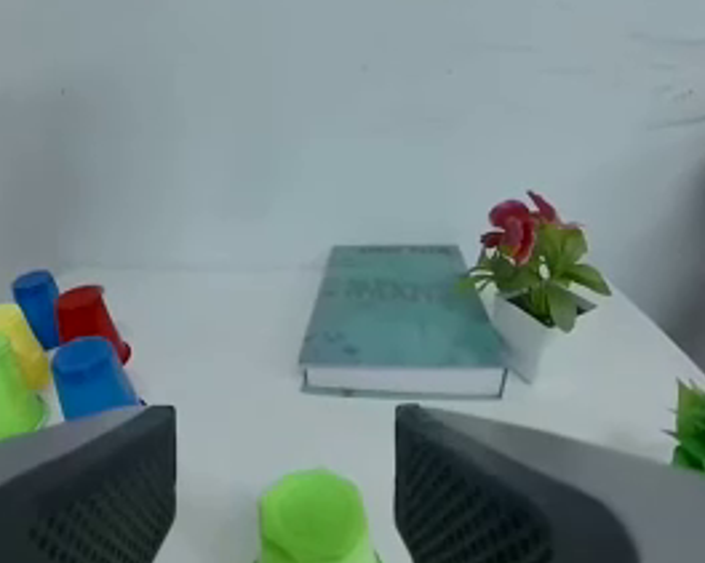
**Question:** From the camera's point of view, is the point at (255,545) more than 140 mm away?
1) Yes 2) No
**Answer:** 1)

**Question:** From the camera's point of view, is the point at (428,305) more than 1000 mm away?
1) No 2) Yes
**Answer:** 1)

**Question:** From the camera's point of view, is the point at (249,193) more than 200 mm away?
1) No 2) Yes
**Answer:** 2)

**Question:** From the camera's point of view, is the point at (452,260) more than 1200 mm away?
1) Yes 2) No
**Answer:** 2)

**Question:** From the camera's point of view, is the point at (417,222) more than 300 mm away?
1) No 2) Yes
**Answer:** 2)

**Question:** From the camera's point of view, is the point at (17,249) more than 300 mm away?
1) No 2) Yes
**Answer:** 2)

